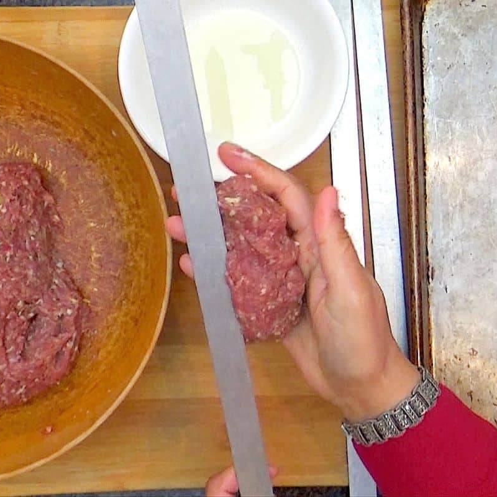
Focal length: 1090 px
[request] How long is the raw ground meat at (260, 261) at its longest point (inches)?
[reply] ~3.8 inches
